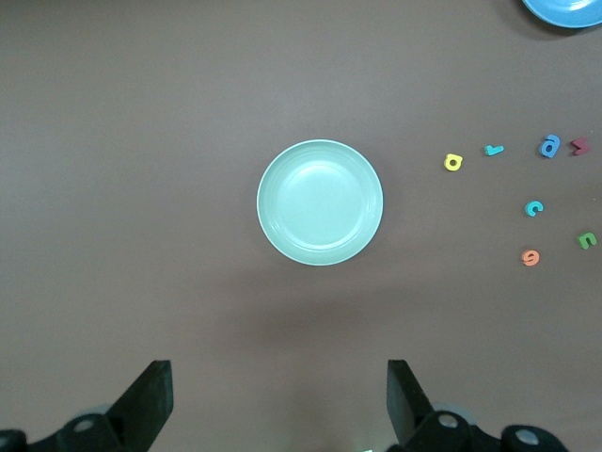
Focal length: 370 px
**Question:** What advance is still needed to bring the fingertips level with the green plate at pixel (321, 192)?
**Answer:** 43.2 centimeters

**Question:** sideways offset the green plate at pixel (321, 192) vs gripper
**Answer:** right: 3.7 centimeters

**Question:** I'm the arm. In my wrist camera, how far is the green plate at pixel (321, 192) above or below where I'm pointing?
**Answer:** up: 8.5 centimeters

